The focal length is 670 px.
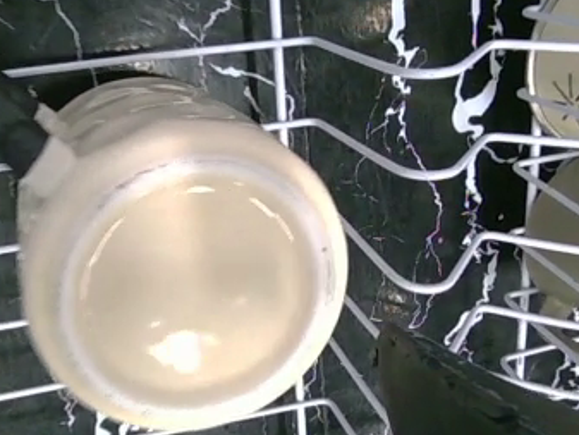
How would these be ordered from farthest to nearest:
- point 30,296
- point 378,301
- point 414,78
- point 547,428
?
point 378,301
point 414,78
point 30,296
point 547,428

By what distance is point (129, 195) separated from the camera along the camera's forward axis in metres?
0.148

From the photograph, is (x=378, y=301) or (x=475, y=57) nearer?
(x=475, y=57)

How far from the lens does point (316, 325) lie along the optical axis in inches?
6.91

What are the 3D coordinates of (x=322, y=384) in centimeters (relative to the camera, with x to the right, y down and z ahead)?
(1.5, 7.8, 31.5)

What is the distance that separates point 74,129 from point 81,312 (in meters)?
0.048

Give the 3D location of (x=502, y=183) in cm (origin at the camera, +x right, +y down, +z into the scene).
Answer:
(9.5, -1.5, 32.1)

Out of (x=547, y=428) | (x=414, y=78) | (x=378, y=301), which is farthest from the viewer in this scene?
(x=378, y=301)

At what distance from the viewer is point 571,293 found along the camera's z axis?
283 mm

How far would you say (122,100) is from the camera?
0.185 metres

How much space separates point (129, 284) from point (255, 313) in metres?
0.033

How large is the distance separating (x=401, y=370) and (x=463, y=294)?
0.647 feet

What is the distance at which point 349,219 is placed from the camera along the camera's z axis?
297 mm

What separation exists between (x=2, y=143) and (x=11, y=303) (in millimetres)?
122

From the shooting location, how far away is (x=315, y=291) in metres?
0.171

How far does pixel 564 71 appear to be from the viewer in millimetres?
261

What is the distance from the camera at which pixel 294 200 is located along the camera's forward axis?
6.39 inches

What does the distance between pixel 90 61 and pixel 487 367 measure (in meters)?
0.240

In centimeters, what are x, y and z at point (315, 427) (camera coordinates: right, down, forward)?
(1.2, 10.0, 32.0)

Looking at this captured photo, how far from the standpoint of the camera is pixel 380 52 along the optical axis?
0.283m

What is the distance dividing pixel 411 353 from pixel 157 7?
169 mm

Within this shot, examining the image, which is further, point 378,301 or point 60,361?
point 378,301
